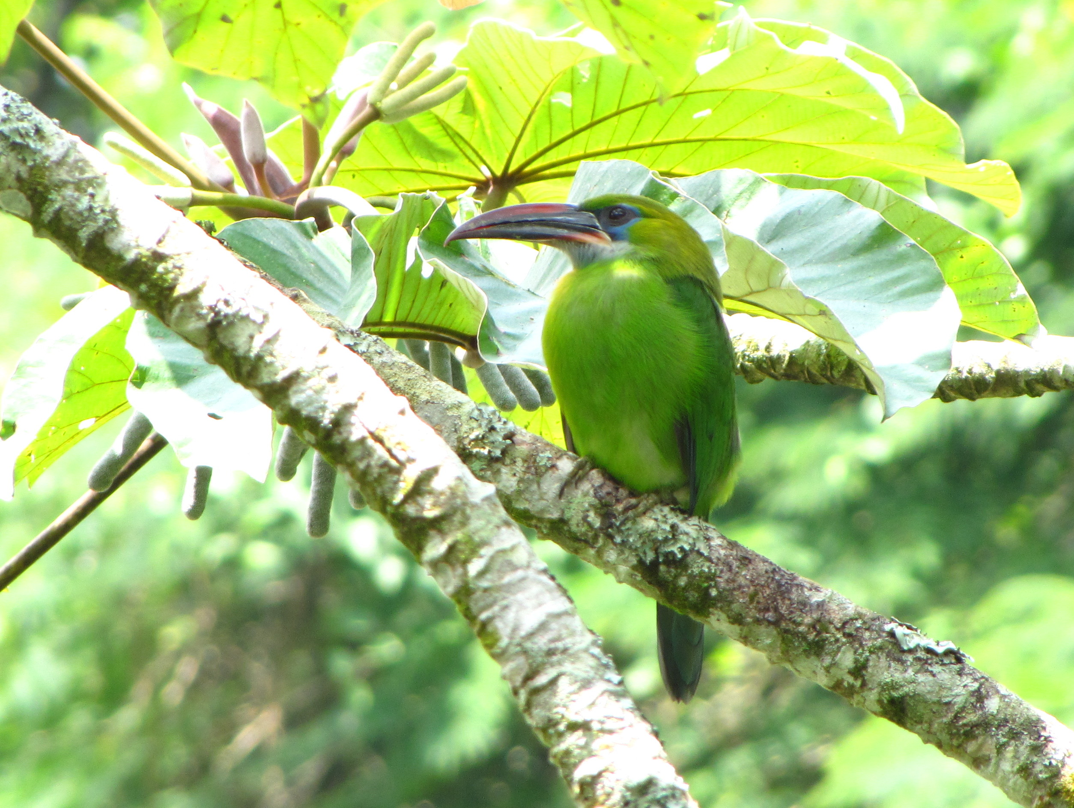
the green toucanet bird z distance from camera:
81 centimeters
the sunlit leaf near [673, 133] z distance from camera:
81 centimeters
the surface at [810, 139] distance to camera:
79 centimeters
the surface at [780, 651] camera range:
63 centimeters
viewer distance to the surface at [937, 342]:
66 centimeters
camera range to the surface at [977, 308]:
74 centimeters
